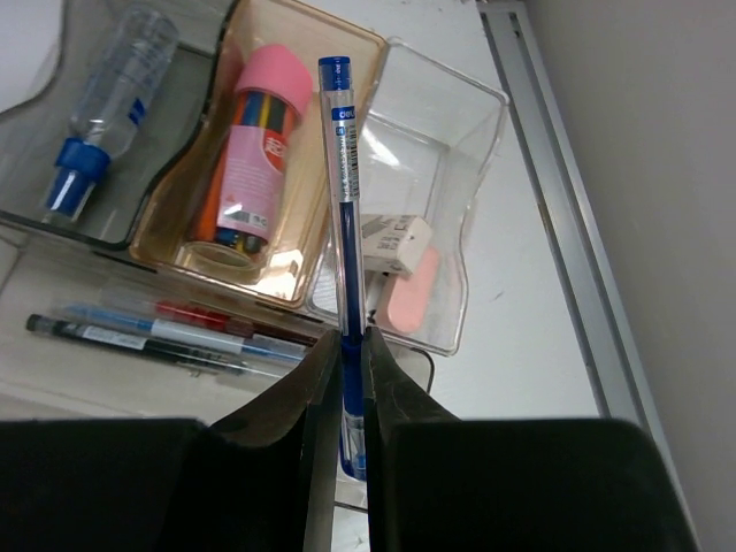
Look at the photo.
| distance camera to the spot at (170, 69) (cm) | 27.5 |
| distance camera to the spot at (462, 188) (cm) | 28.9 |
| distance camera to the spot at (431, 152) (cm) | 32.0 |
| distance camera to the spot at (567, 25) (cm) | 36.9 |
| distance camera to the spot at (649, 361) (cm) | 35.1 |
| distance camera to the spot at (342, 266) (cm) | 12.9 |
